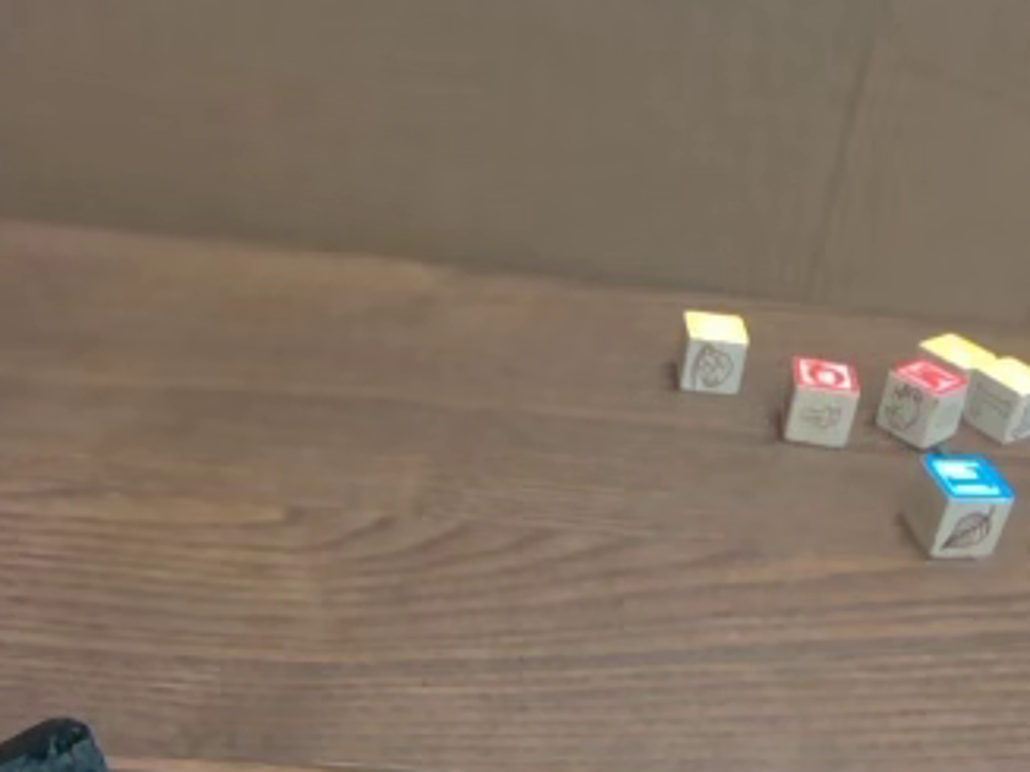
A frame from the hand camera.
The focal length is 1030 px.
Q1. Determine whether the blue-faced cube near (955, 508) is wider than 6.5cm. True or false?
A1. false

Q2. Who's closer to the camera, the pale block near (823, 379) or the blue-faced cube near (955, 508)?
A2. the blue-faced cube

